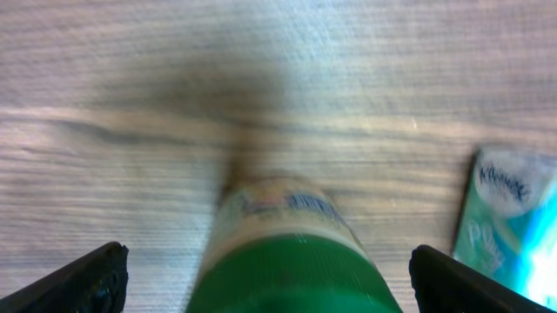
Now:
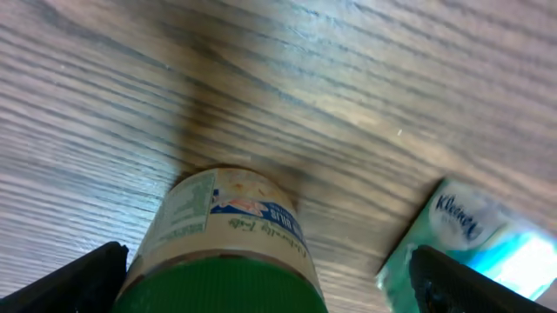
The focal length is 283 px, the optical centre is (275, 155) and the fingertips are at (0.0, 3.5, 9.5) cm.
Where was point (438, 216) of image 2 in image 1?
[485, 190]
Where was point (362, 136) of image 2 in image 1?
[380, 140]
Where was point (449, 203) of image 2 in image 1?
[491, 173]
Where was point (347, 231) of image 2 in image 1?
[403, 231]
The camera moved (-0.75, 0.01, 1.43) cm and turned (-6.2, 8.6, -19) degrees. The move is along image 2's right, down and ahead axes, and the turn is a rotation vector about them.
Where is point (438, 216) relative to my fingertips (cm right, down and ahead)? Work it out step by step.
Match in image 1: (485, 190)
Lens distortion: small
Corrected for the turn = (485, 190) rotated by (6.2, -8.6, 19) degrees = (408, 211)
Parallax in x = 408 - 438 = -30 px
Pixels from centre = 408 - 275 = 133 px
Depth = (focal length * move right - pixels from centre * move ahead) / parallax = (283 * (-0.75) - 133 * 1.43) / (-30) = (-212.25 - 190.19) / (-30) = -402.44 / (-30) = 13.4 cm
Right of the camera = (x - centre x) * depth / focal length = (438 - 275) * 13.4 / 283 = 7.7 cm
Down from the camera = (y - centre y) * depth / focal length = (216 - 155) * 13.4 / 283 = 2.9 cm
From the fingertips = (right, down, depth) - fingertips = (7.7, 2.9, 13.4) - (0.0, 3.5, 9.5) = (7.7, -0.6, 3.9) cm
Between the fingers? no
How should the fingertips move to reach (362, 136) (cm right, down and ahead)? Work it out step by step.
Match in image 1: (380, 140)
Lens distortion: small
Corrected for the turn = (380, 140) rotated by (6.2, -8.6, 19) degrees = (339, 138)
Parallax in x = 339 - 362 = -23 px
Pixels from centre = 339 - 275 = 64 px
Depth = (focal length * move right - pixels from centre * move ahead) / parallax = (283 * (-0.75) - 64 * 1.43) / (-23) = (-212.25 - 91.52) / (-23) = -303.77 / (-23) = 13.2 cm
Right of the camera = (x - centre x) * depth / focal length = (362 - 275) * 13.2 / 283 = 4.1 cm
Down from the camera = (y - centre y) * depth / focal length = (136 - 155) * 13.2 / 283 = -0.9 cm
From the fingertips = (right, down, depth) - fingertips = (4.1, -0.9, 13.2) - (0.0, 3.5, 9.5) = (4.1, -4.4, 3.7) cm
Between the fingers? no
